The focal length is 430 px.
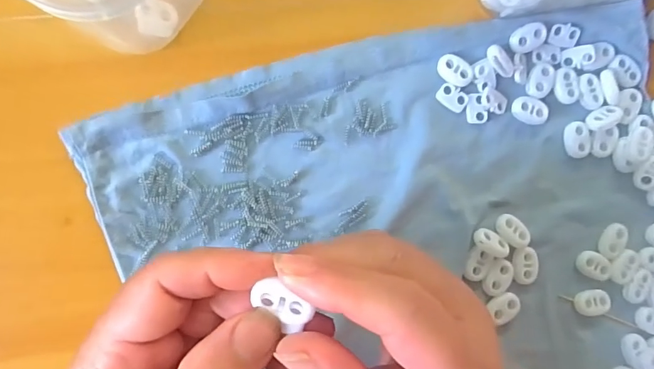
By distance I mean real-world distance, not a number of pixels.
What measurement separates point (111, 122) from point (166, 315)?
13.0 cm

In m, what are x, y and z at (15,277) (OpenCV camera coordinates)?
(-0.166, 0.049, 0.224)

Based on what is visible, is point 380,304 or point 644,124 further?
point 644,124

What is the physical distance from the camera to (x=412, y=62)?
0.260 m

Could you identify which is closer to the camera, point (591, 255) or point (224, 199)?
point (224, 199)

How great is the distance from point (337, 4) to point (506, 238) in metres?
0.173

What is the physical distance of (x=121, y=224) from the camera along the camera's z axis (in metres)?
0.229

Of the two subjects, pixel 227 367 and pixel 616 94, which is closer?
pixel 227 367

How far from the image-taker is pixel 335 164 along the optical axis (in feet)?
0.819

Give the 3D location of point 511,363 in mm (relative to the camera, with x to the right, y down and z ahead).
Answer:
(110, 107, 262)

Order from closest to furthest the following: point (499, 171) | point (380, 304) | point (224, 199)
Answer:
point (380, 304) → point (224, 199) → point (499, 171)

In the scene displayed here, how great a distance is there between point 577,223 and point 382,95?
145 millimetres

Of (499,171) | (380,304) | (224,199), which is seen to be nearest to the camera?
(380,304)

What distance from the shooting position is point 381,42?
0.837 feet

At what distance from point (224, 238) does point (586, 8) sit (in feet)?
0.852

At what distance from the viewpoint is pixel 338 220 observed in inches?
9.83

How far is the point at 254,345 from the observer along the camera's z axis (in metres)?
0.141

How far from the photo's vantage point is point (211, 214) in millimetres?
237

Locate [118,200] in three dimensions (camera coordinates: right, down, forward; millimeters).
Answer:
(-112, 9, 228)

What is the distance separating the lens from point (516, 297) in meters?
0.257

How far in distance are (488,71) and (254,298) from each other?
199 millimetres

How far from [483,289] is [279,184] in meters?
0.136

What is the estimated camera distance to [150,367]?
14.0cm
